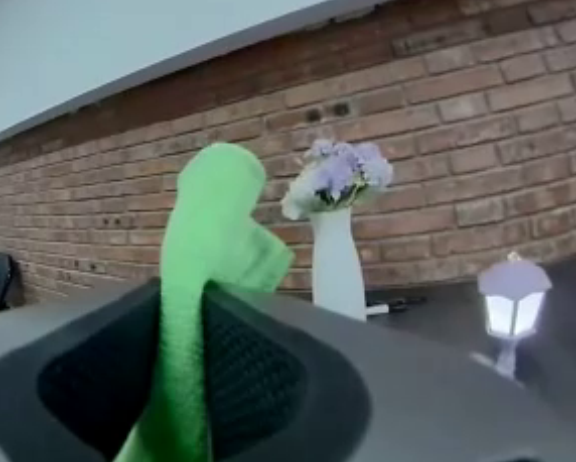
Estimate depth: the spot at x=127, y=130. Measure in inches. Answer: 35.5 in
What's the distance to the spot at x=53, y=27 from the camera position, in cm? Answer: 75.0 cm
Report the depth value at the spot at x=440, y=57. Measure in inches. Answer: 25.8 in
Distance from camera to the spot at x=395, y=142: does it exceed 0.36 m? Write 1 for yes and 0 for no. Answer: 1
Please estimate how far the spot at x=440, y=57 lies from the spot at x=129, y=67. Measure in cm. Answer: 83.7 cm
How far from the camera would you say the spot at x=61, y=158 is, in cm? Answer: 101.6 cm
